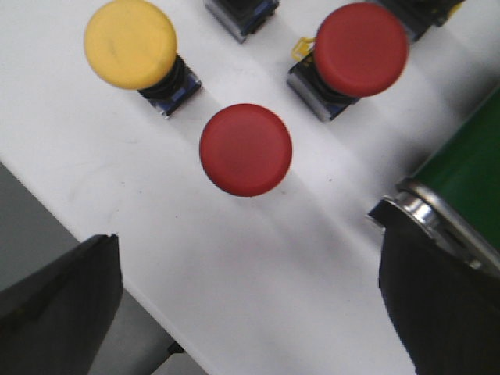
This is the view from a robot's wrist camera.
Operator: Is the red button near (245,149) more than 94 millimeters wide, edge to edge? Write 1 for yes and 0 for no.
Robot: 0
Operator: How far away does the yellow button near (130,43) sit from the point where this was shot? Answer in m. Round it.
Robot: Approx. 0.16 meters.
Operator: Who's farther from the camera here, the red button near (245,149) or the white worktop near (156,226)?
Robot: The white worktop.
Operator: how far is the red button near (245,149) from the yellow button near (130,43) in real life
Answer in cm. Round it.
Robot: Approx. 6 centimeters.
